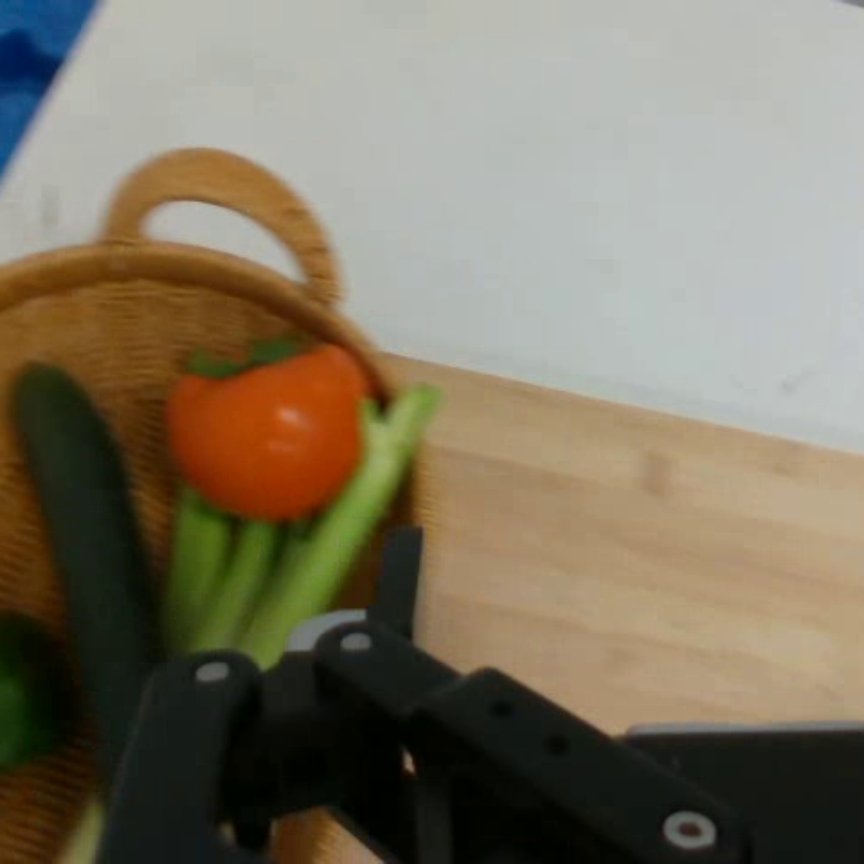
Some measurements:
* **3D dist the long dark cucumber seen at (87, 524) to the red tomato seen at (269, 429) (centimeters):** 9.0
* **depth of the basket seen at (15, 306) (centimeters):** 49.8
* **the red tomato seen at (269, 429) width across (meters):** 0.080
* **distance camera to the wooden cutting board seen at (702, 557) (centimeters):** 53.4
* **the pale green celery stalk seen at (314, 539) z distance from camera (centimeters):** 46.7
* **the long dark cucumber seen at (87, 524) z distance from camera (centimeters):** 45.7
